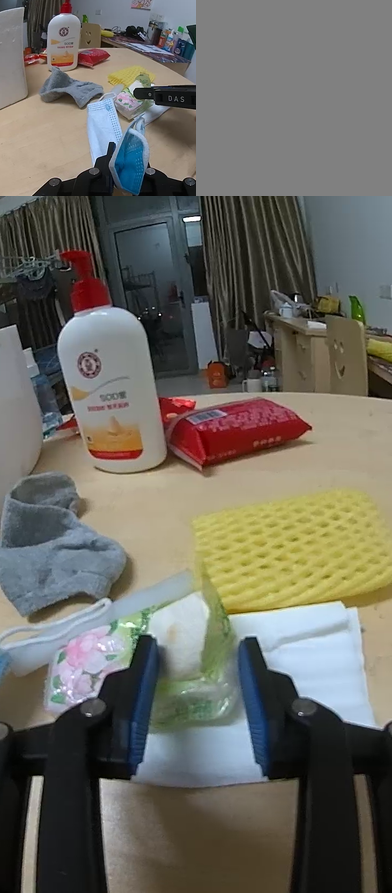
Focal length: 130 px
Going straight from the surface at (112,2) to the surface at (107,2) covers 0.11 m.
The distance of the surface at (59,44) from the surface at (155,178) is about 0.30 m.
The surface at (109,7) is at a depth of 1.57 m.
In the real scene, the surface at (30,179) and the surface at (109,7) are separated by 2.03 m, point to point.
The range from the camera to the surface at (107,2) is 1.57 m.
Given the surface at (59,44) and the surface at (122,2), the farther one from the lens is the surface at (122,2).
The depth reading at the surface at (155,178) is 0.06 m.
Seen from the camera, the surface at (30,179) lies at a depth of 0.11 m.
